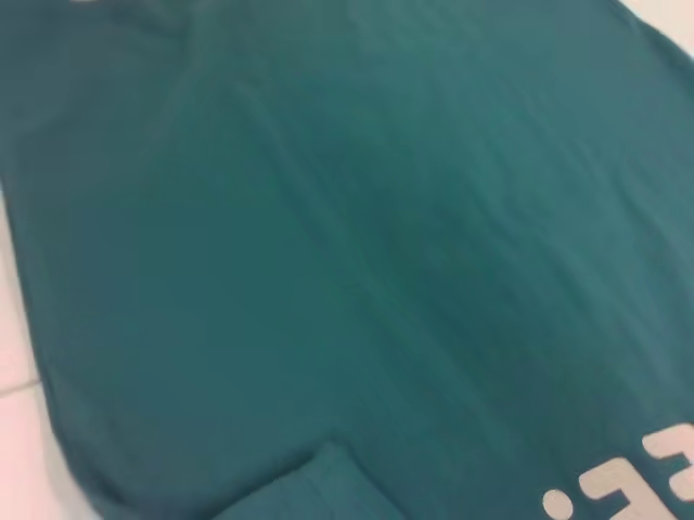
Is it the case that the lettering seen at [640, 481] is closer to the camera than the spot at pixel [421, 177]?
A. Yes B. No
A
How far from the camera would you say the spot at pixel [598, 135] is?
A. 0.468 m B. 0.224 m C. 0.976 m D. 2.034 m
A
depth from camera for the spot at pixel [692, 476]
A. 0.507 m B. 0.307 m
B
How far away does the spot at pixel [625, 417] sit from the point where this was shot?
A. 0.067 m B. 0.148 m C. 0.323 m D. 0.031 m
C
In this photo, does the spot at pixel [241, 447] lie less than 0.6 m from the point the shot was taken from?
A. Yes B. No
A
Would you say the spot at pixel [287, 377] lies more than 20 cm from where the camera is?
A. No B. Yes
B
